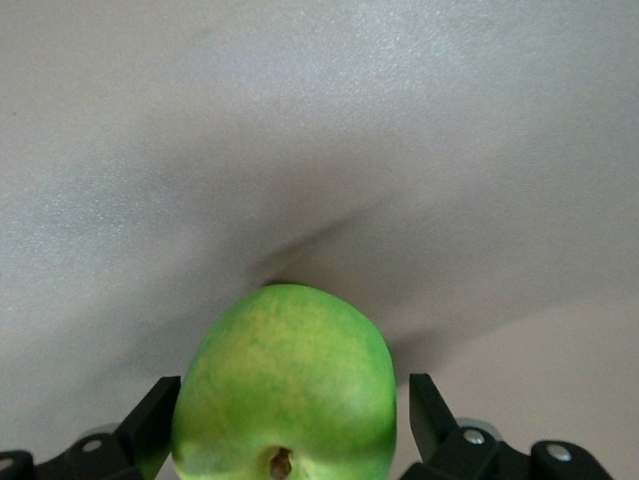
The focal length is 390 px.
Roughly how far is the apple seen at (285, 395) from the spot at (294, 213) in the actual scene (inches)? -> Roughly 2.9 inches.
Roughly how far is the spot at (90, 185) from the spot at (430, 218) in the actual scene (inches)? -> Roughly 5.5 inches.
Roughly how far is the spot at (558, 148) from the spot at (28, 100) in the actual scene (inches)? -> Roughly 8.0 inches.
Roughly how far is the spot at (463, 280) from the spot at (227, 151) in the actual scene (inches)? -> Roughly 4.4 inches.
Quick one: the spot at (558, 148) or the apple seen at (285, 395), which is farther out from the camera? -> The spot at (558, 148).
